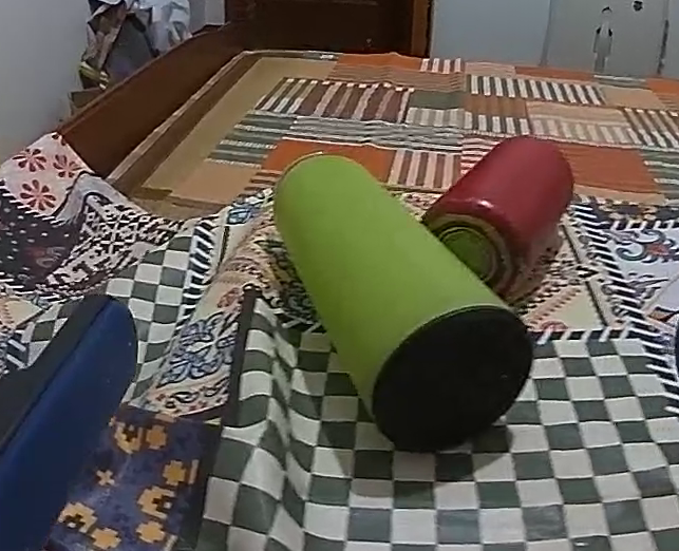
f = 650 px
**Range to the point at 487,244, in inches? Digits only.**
12.0

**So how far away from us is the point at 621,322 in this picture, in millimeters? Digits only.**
312

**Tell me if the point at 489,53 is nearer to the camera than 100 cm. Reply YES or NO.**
NO.

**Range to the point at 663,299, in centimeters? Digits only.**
32.8

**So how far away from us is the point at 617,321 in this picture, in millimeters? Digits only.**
314

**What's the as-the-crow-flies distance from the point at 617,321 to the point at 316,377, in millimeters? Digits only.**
155

